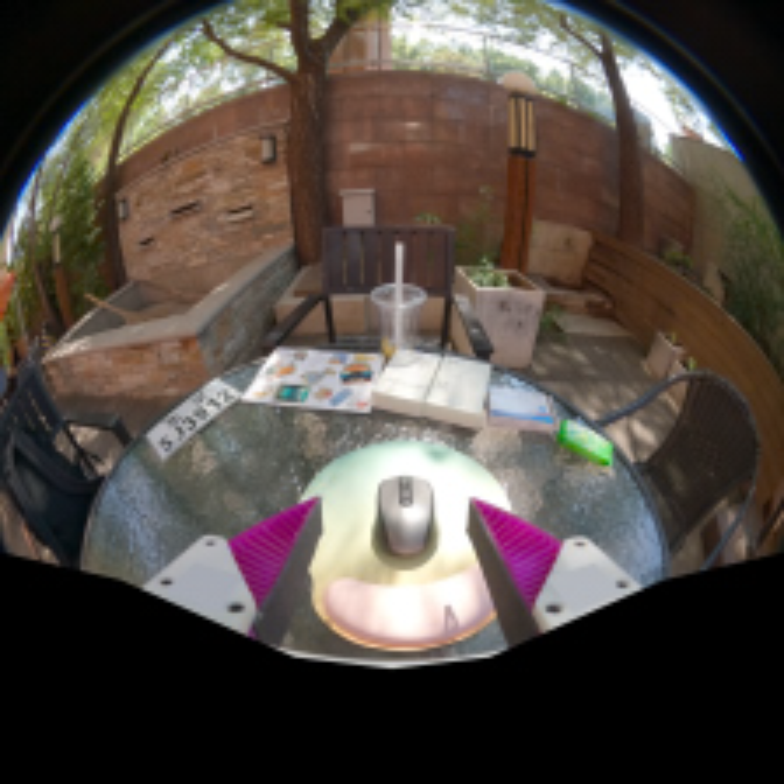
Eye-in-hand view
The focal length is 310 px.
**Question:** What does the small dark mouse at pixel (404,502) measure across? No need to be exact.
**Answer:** About 5 centimetres.

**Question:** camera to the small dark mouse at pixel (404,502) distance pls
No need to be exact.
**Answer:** About 27 centimetres.

